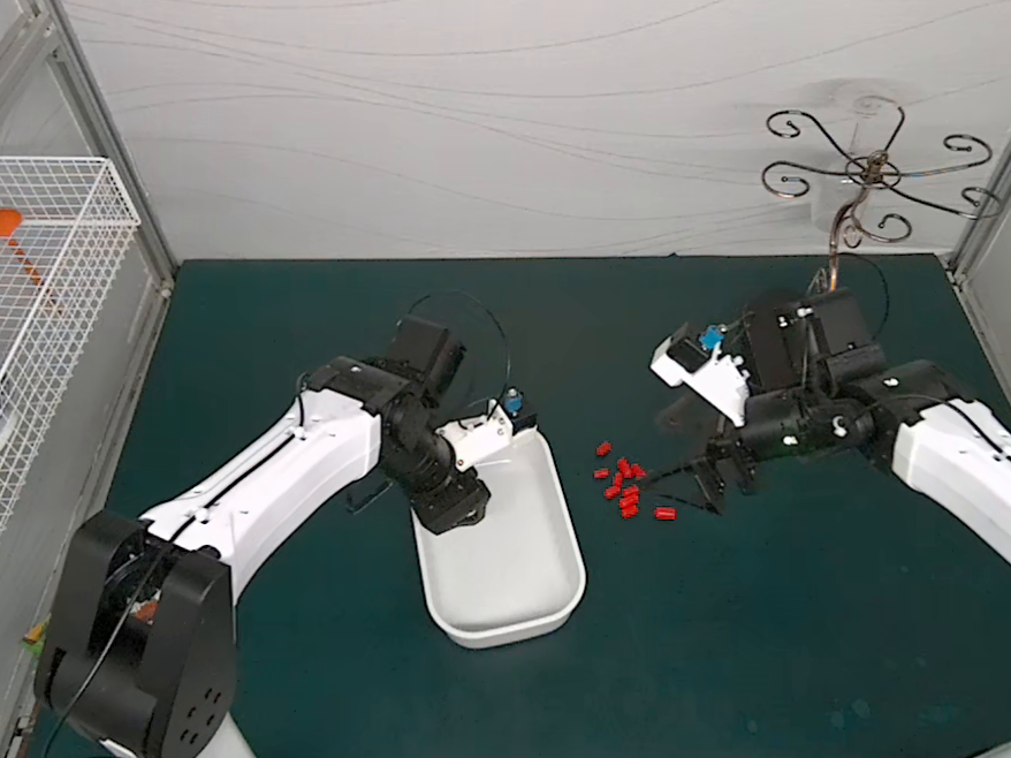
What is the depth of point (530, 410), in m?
0.810
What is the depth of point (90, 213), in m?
0.735
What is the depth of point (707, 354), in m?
0.707
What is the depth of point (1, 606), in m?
0.891
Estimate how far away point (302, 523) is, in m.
0.558
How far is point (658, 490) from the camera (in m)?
0.748
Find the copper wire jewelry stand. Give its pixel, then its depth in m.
(874, 180), 0.879 m
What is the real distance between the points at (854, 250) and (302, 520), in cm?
68.8
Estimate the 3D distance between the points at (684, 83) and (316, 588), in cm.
70.9
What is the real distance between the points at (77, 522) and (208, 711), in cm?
66.1
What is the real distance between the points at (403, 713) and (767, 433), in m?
0.459
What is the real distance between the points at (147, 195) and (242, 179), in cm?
13.1
